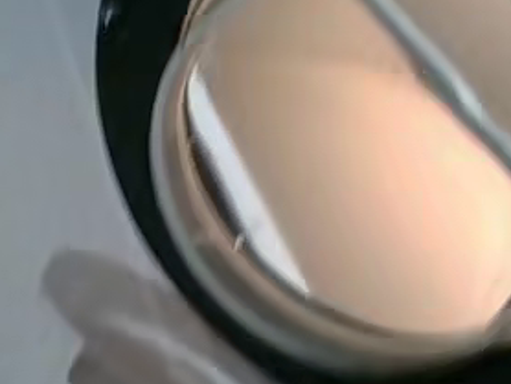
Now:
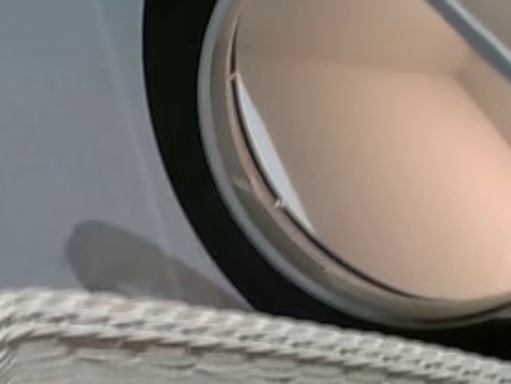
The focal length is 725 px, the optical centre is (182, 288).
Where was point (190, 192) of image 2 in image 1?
[156, 234]
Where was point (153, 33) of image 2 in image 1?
[108, 86]
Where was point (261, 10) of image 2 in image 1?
[209, 67]
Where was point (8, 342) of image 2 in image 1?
out of view
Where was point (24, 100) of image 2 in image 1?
out of view
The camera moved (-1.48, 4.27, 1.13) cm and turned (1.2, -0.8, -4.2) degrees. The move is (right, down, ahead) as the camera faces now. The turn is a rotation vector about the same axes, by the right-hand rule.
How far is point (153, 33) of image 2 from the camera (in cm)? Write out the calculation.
Match in image 1: (108, 86)
Lens distortion: small
With the camera's turn undone = (108, 86) rotated by (-1.2, 0.8, 4.2) degrees = (133, 98)
Shift in y = 98 - 33 = 65 px
Pixels from centre = 98 - 288 = -190 px
Depth = (focal length * move down - pixels from centre * move ahead) / shift = (725 * 4.27 - (-190) * 1.13) / 65 = (3095.75 - (-214.7)) / 65 = 3310.45 / 65 = 50.9 cm
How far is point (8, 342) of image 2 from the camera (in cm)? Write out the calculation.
Match in image 1: out of view, so can't triangulate
Depth by eye: about 24.5 cm
